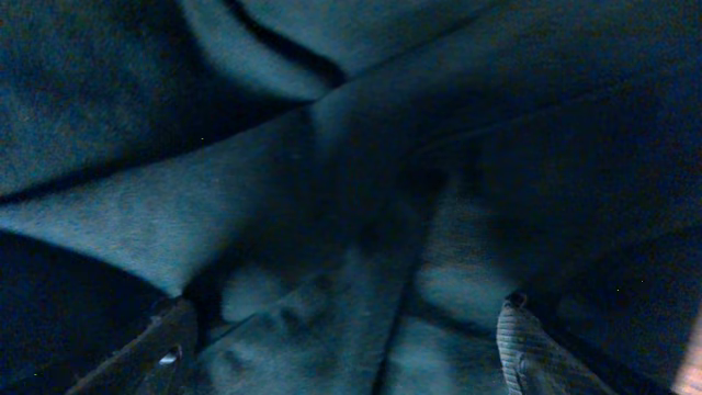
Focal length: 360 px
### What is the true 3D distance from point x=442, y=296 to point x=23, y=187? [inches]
4.7 in.

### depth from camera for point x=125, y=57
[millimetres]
89 mm.

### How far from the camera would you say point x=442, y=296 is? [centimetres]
10.1 cm.

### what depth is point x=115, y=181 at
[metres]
0.096 m.

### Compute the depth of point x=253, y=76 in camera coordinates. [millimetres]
90 mm.

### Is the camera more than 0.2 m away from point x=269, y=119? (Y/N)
N.

